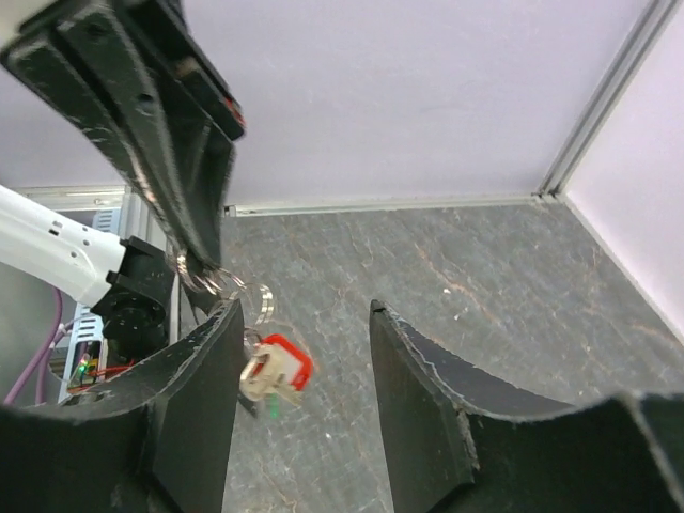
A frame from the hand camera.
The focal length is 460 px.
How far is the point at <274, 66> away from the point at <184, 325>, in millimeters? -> ~383 millimeters.
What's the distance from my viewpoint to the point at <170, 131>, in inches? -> ~8.6 inches.
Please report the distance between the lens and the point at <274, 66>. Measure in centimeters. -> ~65.6 centimeters.
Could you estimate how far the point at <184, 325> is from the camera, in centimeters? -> ~58.2 centimeters.
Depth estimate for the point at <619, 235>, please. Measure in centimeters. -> ~82.1 centimeters.
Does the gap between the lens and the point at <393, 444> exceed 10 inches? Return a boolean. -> False
